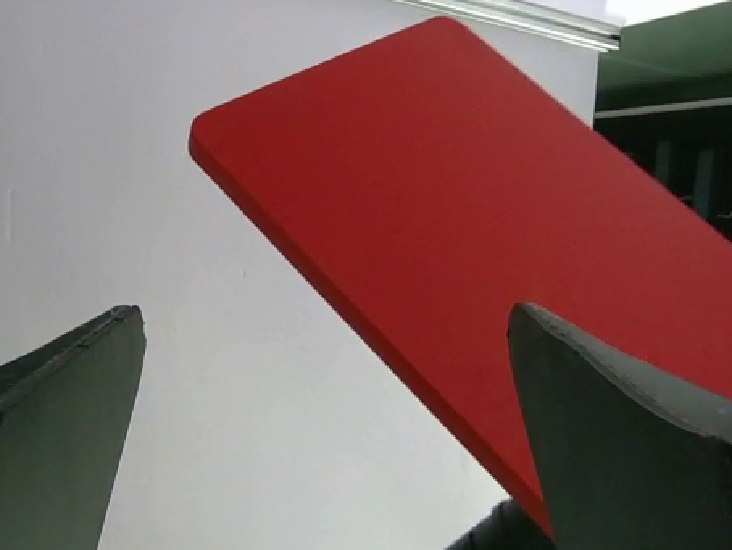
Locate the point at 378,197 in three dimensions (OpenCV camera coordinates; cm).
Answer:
(0.5, -3.4, 27.9)

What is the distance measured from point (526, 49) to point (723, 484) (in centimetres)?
84.8

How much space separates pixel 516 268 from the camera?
278 millimetres

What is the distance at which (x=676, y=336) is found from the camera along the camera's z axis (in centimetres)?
28.1

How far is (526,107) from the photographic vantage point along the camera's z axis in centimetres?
34.9

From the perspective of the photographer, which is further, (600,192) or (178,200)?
(178,200)

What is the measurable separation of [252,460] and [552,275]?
0.571m

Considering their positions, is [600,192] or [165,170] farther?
[165,170]

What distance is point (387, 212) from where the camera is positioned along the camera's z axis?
0.276 metres

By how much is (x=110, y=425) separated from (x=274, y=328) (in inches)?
24.89

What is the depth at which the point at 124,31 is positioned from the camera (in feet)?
2.096

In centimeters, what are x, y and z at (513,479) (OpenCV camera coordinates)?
(5.0, 7.0, 22.4)

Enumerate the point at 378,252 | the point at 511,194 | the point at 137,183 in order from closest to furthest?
1. the point at 378,252
2. the point at 511,194
3. the point at 137,183

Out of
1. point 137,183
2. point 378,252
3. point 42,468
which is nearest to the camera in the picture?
point 42,468

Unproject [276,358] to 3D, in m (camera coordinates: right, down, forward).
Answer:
(-0.108, 0.100, 0.759)

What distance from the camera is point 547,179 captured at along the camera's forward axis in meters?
0.318

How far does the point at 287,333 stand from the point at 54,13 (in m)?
0.435

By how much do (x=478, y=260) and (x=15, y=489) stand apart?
8.43 inches

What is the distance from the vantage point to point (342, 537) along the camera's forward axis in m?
0.830

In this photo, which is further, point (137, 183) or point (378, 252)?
point (137, 183)

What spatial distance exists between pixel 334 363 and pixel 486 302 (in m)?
0.547

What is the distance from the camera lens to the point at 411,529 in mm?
875

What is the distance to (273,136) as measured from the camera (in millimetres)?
284
